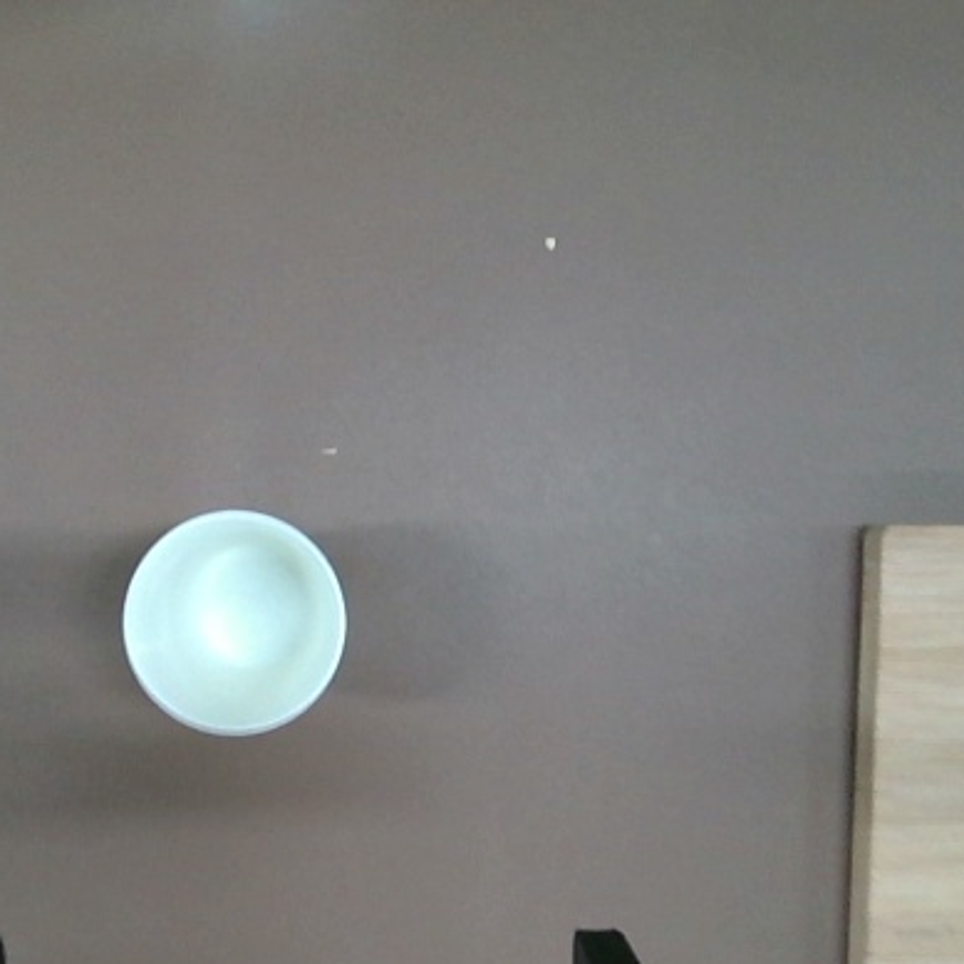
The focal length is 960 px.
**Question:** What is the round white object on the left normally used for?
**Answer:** holding food or drink

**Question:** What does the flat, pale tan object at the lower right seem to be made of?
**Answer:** wood

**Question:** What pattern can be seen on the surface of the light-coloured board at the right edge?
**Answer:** It has faint streaks of grain running across it.

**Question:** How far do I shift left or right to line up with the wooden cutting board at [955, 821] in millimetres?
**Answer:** right: 266

